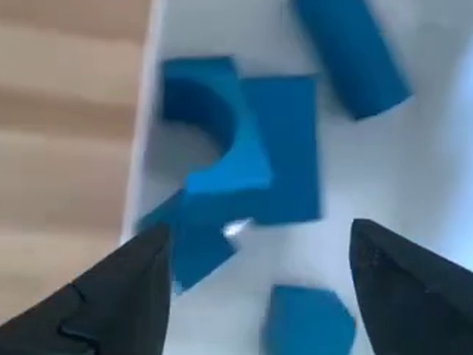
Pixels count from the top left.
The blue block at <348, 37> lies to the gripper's right.
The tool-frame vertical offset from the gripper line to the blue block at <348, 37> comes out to 1.2 inches up.
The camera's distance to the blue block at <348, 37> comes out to 8.3 inches.
